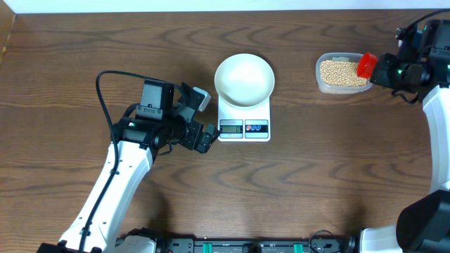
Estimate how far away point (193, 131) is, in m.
0.69
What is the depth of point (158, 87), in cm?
58.3
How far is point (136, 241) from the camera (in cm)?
66.0
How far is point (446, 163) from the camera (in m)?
0.44
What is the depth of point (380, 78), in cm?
67.9
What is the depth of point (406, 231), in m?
0.47
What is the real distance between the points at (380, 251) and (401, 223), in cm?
13.5
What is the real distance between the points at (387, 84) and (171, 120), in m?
0.46
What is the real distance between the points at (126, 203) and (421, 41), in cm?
58.6
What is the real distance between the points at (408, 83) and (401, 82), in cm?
2.3
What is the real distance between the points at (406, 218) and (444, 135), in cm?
13.3
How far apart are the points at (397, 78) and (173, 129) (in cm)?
46.3
